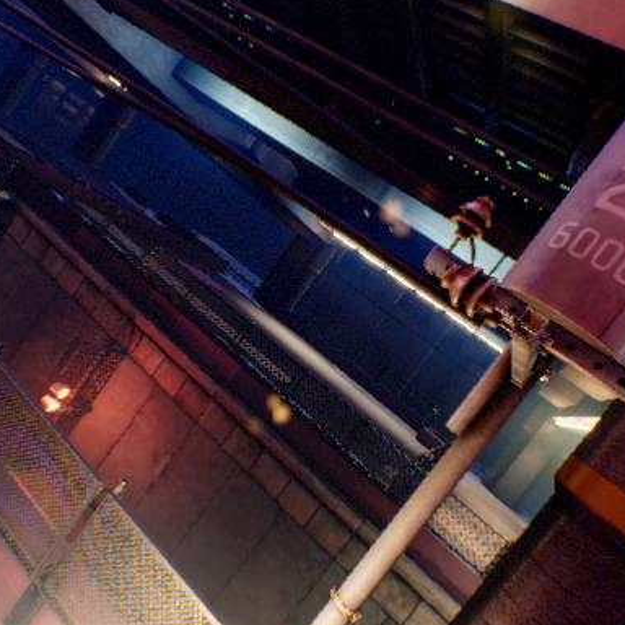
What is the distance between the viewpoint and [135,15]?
50.9 ft

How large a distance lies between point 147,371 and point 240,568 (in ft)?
23.3

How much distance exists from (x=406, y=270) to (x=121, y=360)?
59.4ft

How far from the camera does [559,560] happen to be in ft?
16.1

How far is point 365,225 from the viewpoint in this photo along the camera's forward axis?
2878 cm

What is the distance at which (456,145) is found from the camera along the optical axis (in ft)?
34.0

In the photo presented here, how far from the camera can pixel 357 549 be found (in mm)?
14342

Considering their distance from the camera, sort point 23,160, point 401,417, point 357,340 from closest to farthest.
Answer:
point 23,160
point 401,417
point 357,340

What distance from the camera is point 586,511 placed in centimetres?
488

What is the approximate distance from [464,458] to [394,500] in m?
11.8

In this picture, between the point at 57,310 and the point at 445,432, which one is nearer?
the point at 57,310

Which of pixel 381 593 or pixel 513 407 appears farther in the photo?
pixel 381 593

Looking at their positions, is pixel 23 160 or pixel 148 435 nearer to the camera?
pixel 148 435

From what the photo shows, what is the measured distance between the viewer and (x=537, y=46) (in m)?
7.55

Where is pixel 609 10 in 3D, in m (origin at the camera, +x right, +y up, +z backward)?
(3.65, 3.68, -6.38)

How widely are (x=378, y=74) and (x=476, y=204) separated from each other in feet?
33.9

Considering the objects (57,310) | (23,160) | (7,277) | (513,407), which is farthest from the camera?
(23,160)

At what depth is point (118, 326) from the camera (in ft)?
61.5

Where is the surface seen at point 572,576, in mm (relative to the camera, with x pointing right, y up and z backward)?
(2483, -2533, -4820)

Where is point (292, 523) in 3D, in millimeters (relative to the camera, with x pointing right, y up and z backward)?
(-581, -6233, -15174)

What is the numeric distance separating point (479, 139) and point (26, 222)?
18.6 m

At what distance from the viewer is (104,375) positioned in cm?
1866

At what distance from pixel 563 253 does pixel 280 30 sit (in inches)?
445
